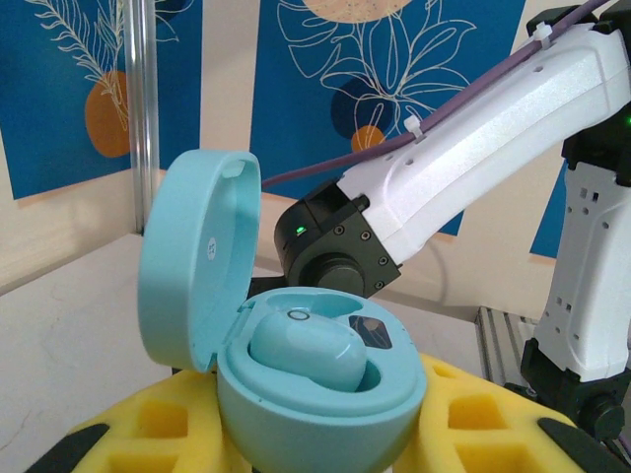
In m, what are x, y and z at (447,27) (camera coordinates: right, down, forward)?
(0.203, -0.323, 0.598)

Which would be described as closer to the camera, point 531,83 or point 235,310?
point 235,310

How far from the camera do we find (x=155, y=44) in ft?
2.43

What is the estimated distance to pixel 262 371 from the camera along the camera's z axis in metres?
0.06

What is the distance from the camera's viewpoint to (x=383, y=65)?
0.64 metres

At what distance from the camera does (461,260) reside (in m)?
0.71

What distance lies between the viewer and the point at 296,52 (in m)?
0.68

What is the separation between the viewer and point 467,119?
0.23 meters

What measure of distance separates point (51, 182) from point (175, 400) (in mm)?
717

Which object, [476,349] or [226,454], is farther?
[476,349]

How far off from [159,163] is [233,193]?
821mm

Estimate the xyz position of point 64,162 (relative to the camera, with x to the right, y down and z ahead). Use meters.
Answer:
(-0.431, -0.124, 0.657)

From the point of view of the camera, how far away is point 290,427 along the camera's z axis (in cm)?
5.8

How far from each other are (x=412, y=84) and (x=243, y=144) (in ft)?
1.10

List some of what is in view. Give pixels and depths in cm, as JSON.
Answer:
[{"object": "open case", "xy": [315, 395], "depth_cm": 6.0}]

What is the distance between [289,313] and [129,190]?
85.7 centimetres

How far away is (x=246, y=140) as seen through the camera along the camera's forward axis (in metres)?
0.76

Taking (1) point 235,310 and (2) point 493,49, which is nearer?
(1) point 235,310
